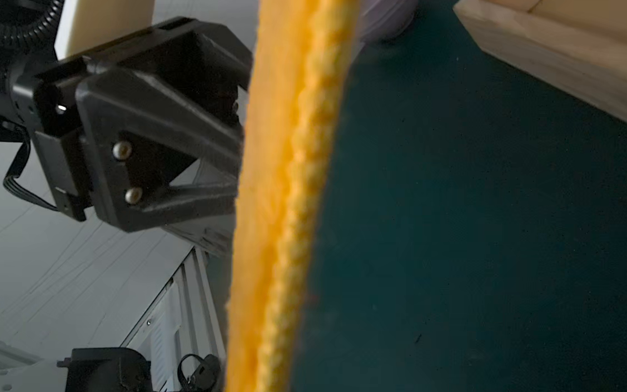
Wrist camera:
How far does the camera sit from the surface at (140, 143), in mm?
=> 135
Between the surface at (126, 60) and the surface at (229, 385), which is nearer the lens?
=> surface at (229, 385)
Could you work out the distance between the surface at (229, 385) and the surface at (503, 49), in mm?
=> 348
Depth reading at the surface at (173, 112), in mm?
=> 128
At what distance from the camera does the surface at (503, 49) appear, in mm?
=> 337
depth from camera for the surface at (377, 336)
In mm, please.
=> 299
